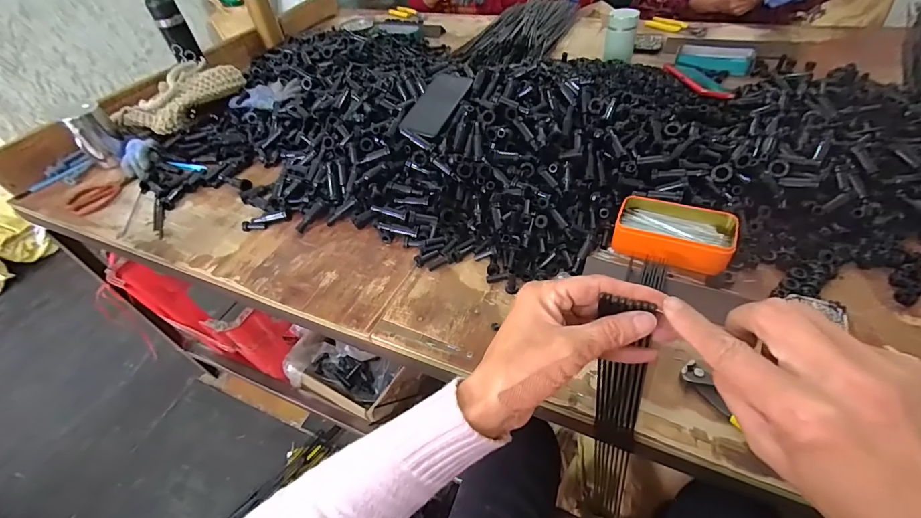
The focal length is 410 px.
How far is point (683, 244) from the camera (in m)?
0.533
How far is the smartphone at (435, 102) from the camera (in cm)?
72.1
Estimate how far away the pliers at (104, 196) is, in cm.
82.1
